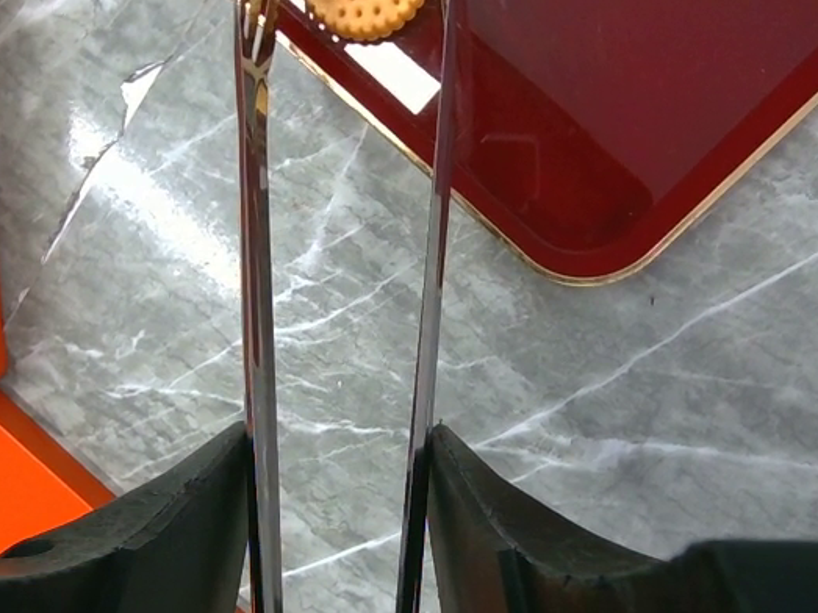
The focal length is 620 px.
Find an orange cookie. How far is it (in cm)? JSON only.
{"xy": [360, 14], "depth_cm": 20.4}
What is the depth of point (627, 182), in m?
0.211
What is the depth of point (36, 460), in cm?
28.0
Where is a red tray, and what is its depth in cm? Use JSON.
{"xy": [615, 105], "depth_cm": 20.5}
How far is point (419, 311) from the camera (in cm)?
24.1
